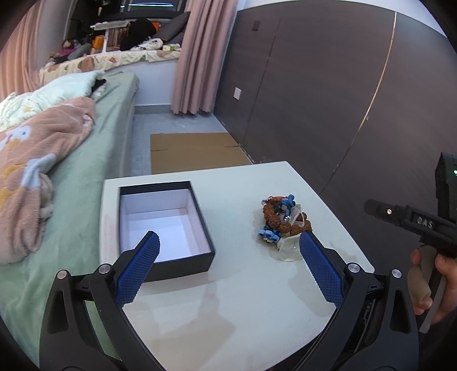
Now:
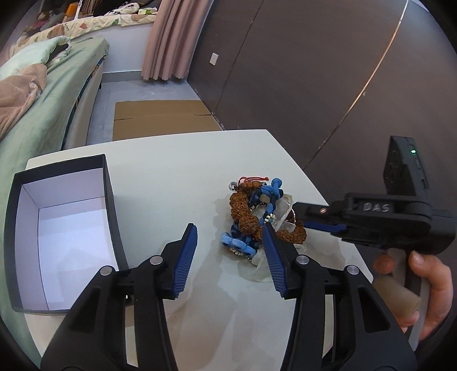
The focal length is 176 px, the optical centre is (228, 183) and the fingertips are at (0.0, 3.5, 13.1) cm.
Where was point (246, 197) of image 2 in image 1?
[273, 207]
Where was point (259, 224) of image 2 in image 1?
[281, 221]
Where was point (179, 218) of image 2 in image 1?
[231, 222]
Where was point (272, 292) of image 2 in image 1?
[290, 268]
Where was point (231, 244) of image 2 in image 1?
[264, 233]
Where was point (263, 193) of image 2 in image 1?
[283, 204]
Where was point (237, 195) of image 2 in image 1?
[267, 206]
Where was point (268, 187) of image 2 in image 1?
[286, 200]
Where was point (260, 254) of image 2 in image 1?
[282, 241]
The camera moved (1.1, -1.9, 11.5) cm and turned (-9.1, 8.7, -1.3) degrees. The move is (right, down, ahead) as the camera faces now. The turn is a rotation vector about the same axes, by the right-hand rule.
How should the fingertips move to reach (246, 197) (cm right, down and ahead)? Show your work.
Same point in image 1: (273, 207)
Lens distortion: too large to triangulate
Estimated depth ≈ 17.9 cm
Right of the camera = (x − centre x) × depth ÷ focal length = (246 − 228) × 17.9 ÷ 176 = 1.8 cm
Down from the camera = (y − centre y) × depth ÷ focal length = (197 − 183) × 17.9 ÷ 176 = 1.4 cm
Offset = (right, down, depth) − fingertips = (1.8, 1.4, 17.9) − (0.0, 3.5, 13.1) = (1.8, -2.1, 4.8) cm
If I closed now, would that point be between the fingertips? no
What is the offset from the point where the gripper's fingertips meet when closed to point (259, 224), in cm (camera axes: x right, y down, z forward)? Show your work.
Same point in image 1: (281, 221)
Lens distortion: small
Without the rotation = (281, 221) rotated by (9.1, -8.7, 1.3) degrees = (252, 193)
Disparity in y = 193 − 224 = -31 px
Pixels from centre = 193 − 183 = 10 px
Depth = (focal length × move down − pixels from centre × move ahead) ÷ disparity = (176 × (-1.9) − 10 × 11.5) ÷ (-31) = (-334.4 − 115) ÷ (-31) = -449.4 ÷ (-31) = 14.5 cm
Right of the camera = (x − centre x) × depth ÷ focal length = (259 − 228) × 14.5 ÷ 176 = 2.6 cm
Down from the camera = (y − centre y) × depth ÷ focal length = (224 − 183) × 14.5 ÷ 176 = 3.4 cm
Offset = (right, down, depth) − fingertips = (2.6, 3.4, 14.5) − (0.0, 3.5, 13.1) = (2.6, -0.1, 1.4) cm
If I closed now, would that point be between the fingertips? maybe
